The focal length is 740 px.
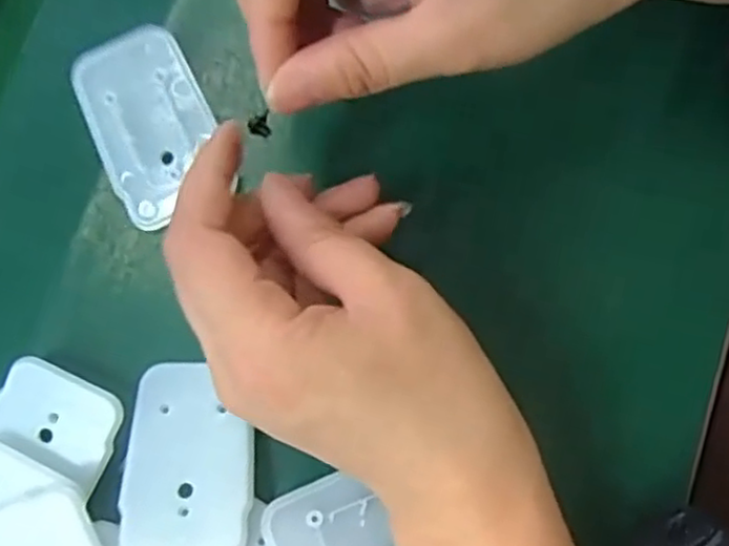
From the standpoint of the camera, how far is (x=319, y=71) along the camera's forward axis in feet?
0.727

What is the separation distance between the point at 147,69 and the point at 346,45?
0.097 m

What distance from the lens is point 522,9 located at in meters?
0.212

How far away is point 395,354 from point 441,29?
0.095 m

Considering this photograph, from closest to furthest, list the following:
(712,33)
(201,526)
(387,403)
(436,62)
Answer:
(387,403)
(436,62)
(201,526)
(712,33)

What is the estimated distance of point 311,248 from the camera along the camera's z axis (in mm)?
215

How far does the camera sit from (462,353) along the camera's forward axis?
0.202 m

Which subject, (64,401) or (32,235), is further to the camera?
(32,235)

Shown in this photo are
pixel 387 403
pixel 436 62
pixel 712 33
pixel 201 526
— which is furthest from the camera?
pixel 712 33

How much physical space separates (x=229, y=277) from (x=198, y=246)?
1.2cm

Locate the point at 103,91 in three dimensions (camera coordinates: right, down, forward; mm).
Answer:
(-98, -68, 279)

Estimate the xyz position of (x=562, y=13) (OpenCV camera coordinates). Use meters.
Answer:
(0.058, -0.076, 0.217)

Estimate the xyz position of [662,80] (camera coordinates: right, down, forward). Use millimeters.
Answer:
(115, -75, 287)

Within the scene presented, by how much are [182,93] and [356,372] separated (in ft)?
0.482

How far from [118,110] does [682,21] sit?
8.44 inches

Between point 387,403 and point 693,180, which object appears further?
point 693,180

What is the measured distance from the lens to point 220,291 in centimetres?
19.1

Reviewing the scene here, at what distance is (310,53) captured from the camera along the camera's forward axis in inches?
8.68

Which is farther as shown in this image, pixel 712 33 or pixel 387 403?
pixel 712 33

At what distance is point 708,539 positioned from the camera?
216 millimetres

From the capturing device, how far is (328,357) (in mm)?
189

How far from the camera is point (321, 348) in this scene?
18.9 cm

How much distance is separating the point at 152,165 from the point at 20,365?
0.284ft
